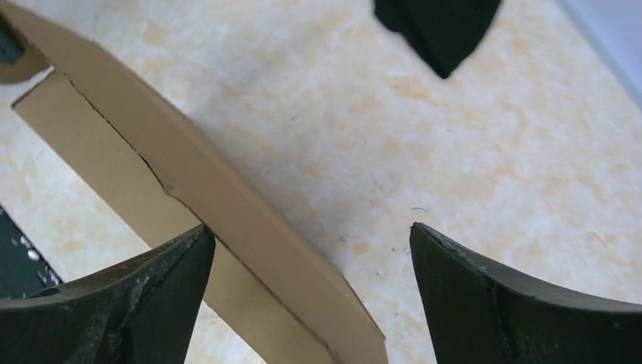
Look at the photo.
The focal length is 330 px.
range to the point at (x=141, y=42) - 38 centimetres.
the point at (x=431, y=116) z-depth - 41 centimetres.
the point at (x=320, y=155) z distance from camera - 39 centimetres.
the point at (x=549, y=210) range from camera - 42 centimetres.
camera-to-point at (x=426, y=52) distance - 41 centimetres.
viewer distance to the point at (x=232, y=43) - 39 centimetres.
the point at (x=151, y=45) distance from lens - 38 centimetres.
the point at (x=320, y=155) distance from the point at (x=141, y=42) - 25 centimetres.
